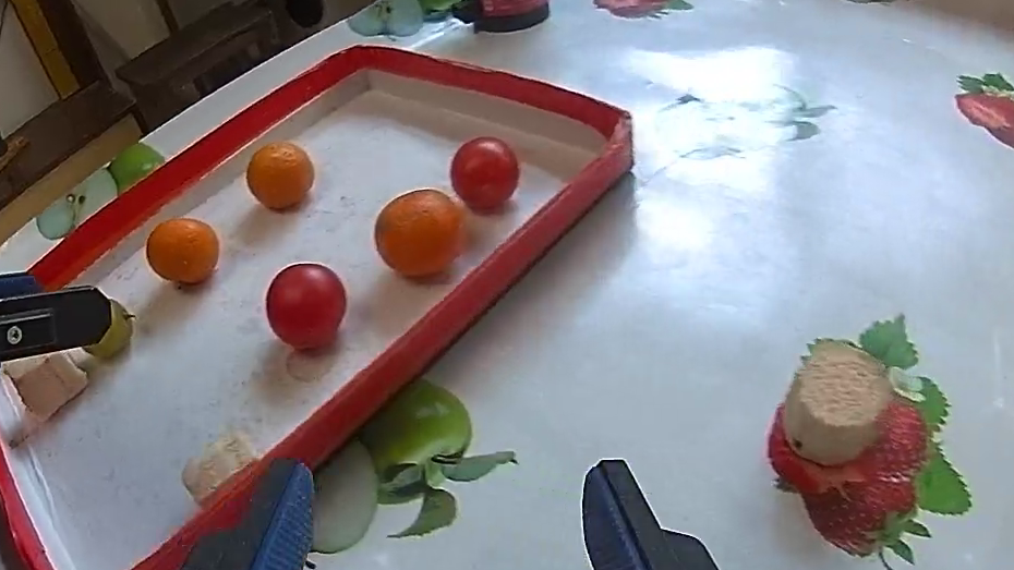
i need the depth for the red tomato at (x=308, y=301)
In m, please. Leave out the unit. 0.250
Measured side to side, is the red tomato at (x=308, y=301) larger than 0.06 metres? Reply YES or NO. NO
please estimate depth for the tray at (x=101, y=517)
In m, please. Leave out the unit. 0.226
